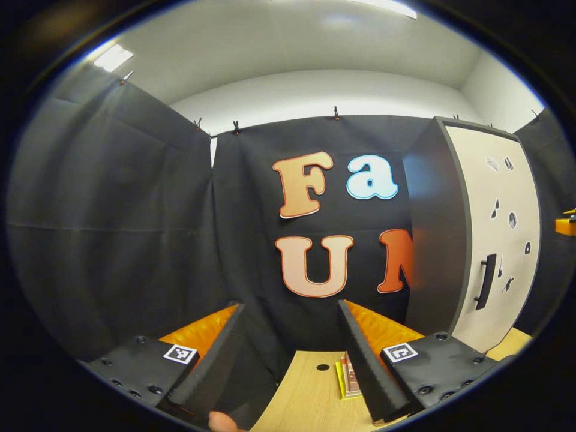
Give an estimate of the distance between the surface at column 415, row 164 and the surface at column 302, row 347. (Unit: millimeters) Roughly is fine.
Answer: 1127 millimeters or so.
How far does the surface at column 398, row 291 sit from the surface at column 159, row 233 in millimeters? Roughly is fine.
Answer: Around 1029 millimeters.
Could you check if the surface at column 415, row 164 is closer to the camera than 240 millimeters? (Y/N)
Answer: N
The surface at column 398, row 291 is it farther from camera than the surface at column 159, row 233? (Y/N)
Answer: Y
Depth check: is the surface at column 350, row 263 in front of the surface at column 207, row 124 from the camera's point of view? (Y/N)
Answer: Y
